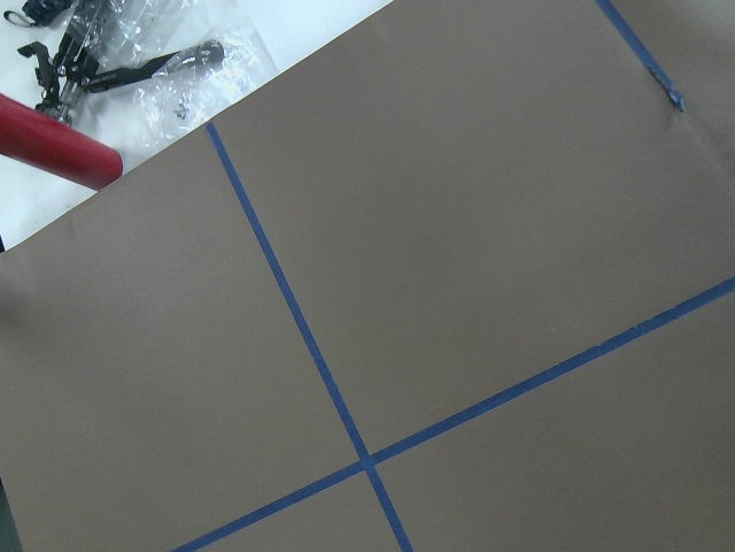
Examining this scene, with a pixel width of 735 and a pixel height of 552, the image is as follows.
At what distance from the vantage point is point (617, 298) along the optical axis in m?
0.463

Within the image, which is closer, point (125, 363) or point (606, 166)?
point (606, 166)

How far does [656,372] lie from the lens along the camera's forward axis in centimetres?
44.9

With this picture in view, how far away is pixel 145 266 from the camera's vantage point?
58.8 centimetres

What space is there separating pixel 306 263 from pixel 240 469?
0.215 m

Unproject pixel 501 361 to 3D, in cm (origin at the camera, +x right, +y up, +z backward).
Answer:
(12.0, -7.4, -48.1)

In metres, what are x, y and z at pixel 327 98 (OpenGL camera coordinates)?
(-0.042, 0.188, -0.555)

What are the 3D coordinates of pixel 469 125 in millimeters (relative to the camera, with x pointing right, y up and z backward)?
(97, 147, -515)

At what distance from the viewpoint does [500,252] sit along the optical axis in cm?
49.3

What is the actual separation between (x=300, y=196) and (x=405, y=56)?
0.176 meters

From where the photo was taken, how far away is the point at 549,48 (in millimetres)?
504

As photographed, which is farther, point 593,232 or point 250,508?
point 250,508

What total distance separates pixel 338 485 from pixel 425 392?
0.122 metres

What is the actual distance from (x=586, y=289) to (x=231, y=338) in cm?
34.7

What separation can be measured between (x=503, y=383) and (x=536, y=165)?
7.97 inches

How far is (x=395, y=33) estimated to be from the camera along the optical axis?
1.788ft

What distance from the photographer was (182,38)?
0.714m

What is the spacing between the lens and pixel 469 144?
20.18 inches

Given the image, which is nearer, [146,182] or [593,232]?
[593,232]

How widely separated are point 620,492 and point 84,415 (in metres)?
0.541

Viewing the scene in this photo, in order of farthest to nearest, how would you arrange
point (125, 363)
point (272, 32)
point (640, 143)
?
point (272, 32), point (125, 363), point (640, 143)

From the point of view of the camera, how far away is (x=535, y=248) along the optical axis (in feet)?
1.592

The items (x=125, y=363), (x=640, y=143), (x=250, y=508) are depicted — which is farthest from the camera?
(x=125, y=363)
